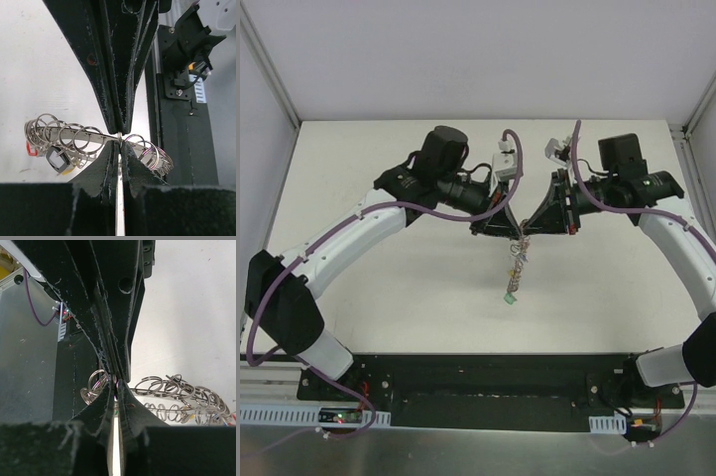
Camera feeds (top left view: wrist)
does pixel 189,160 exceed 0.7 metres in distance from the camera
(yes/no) No.
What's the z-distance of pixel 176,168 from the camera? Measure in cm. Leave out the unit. 44
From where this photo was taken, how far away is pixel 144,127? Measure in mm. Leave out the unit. 441
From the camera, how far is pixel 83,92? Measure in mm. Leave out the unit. 423
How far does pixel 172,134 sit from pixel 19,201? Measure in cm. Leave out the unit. 45
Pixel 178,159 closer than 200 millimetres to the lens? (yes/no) No.
